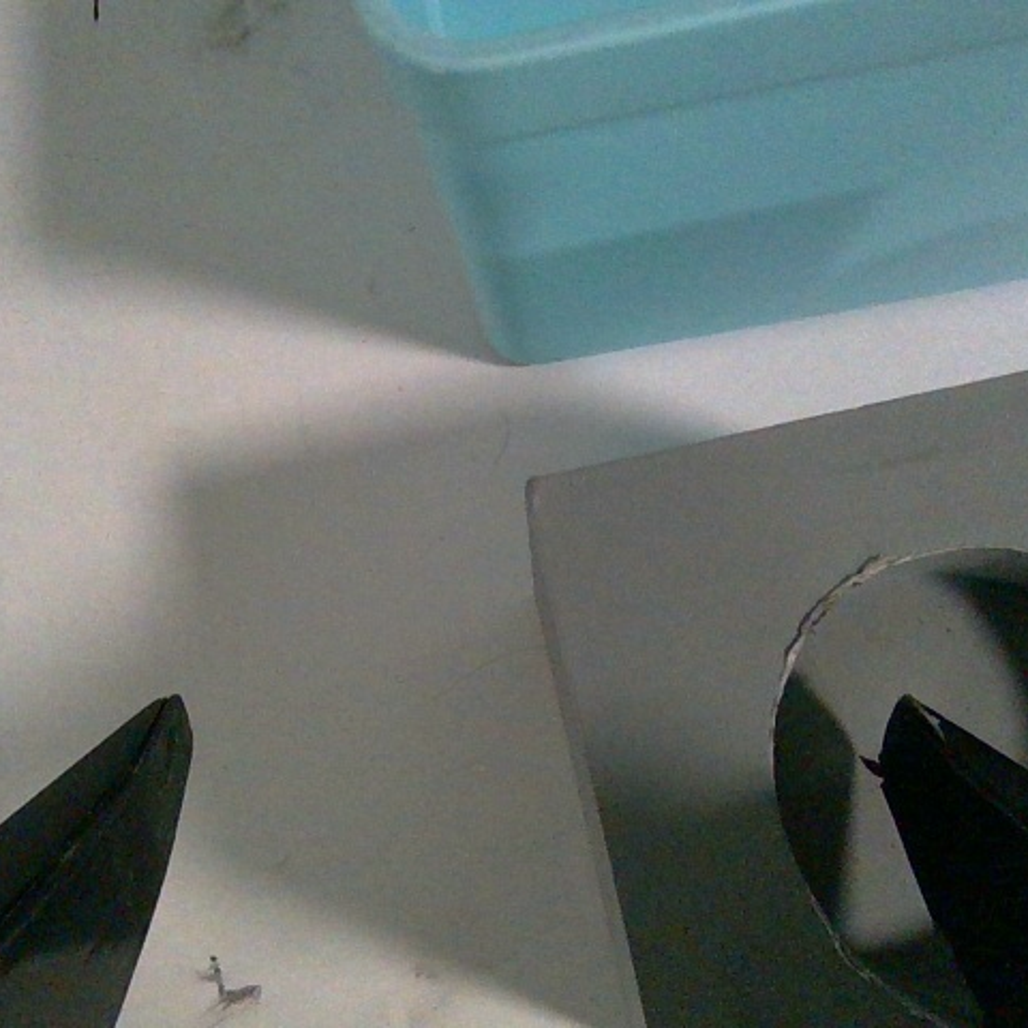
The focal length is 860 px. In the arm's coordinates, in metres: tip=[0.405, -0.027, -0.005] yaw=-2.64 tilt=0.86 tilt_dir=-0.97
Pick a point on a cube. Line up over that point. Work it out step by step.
Cube: pixel (677, 622)
Going straight down, the gripper lands at: (521, 753)
Error right in the picture: about 0.020 m
Error up in the picture: about 0.009 m
Picture right, in the arm's axes = (cos(yaw), sin(yaw)) = (cos(-2.64), sin(-2.64)) = (-0.877, -0.481)
Picture up, in the arm's axes = (-sin(yaw), cos(yaw)) = (0.481, -0.877)
Move = error right * picture right + error up * picture up = 0.020 * (-0.877, -0.481) + 0.009 * (0.481, -0.877) = (-0.013, -0.018) m
Goal = tip + move = (0.405, -0.027) + (-0.013, -0.018) = (0.392, -0.045) m
Length of the move = sqrt((-0.013)^2 + (-0.018)^2) = 0.022 m
Lined up already (within 0.02 m)? 0.022 >= 0.02, so no
